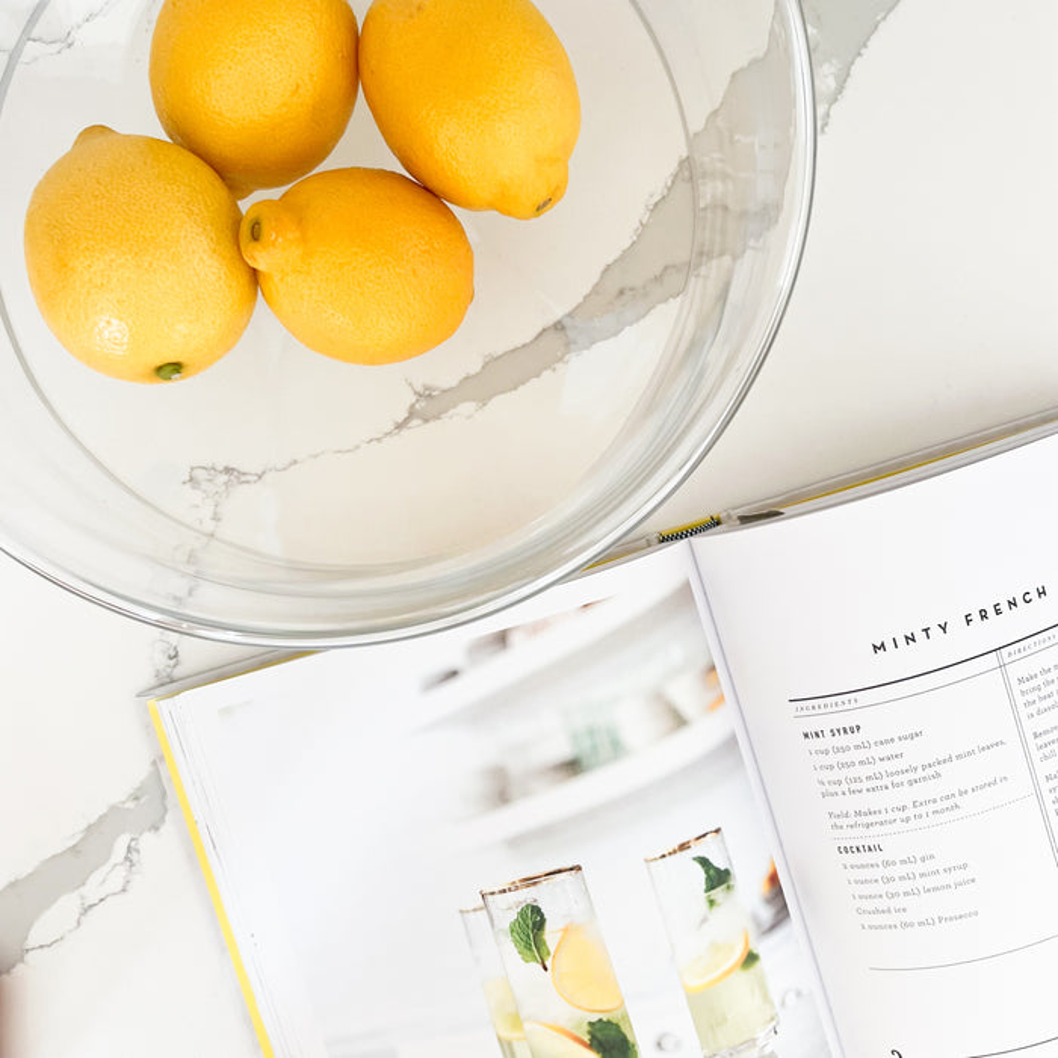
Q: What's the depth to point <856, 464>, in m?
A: roughly 0.608 metres
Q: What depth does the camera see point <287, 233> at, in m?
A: roughly 0.473 metres
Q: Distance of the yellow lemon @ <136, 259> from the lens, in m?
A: roughly 0.473 metres
